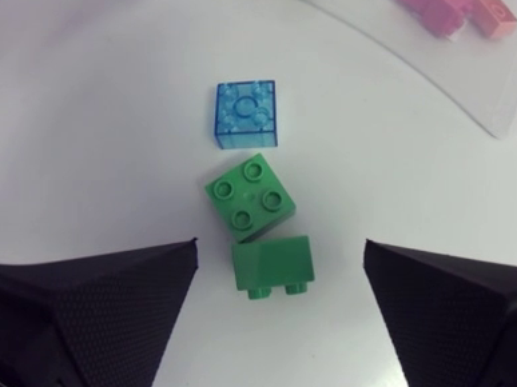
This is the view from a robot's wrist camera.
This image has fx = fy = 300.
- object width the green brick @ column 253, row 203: 31 millimetres
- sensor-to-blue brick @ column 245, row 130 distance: 149 millimetres
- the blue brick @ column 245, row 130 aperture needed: 31 millimetres
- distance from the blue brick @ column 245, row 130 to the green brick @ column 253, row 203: 37 millimetres
